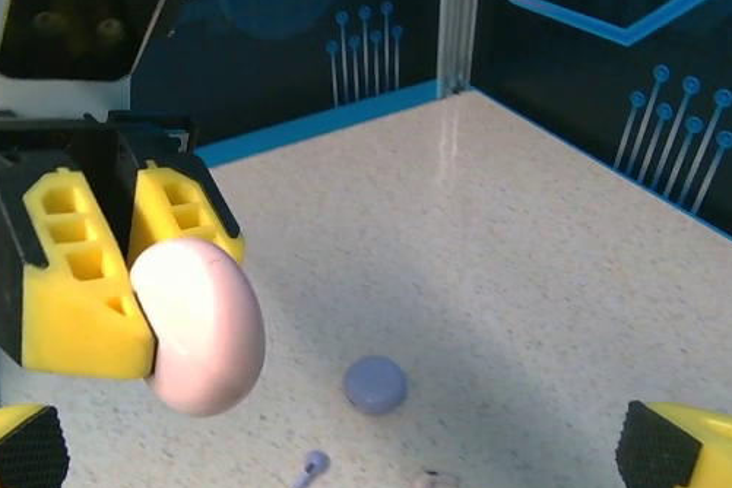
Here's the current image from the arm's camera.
In gripper coordinates, the offset from the fingertips to the pale pink earbud located at x=425, y=485 is 6 cm to the right, 27 cm down and 21 cm forward.
To center the lilac earbud located at x=311, y=469 on the tool axis, the gripper moves 2 cm to the left and 27 cm down.
To bring the tool in line with the pink case located at x=196, y=325, nudge it left.
Moving straight along its axis, the tool tip reaches the level of the lilac earbud located at x=311, y=469 after 22 cm.
From the hand's current position, the small round lilac case located at x=374, y=384 is to the right.
Along the gripper's pointing direction, the small round lilac case located at x=374, y=384 lies ahead of the fingertips by 28 cm.
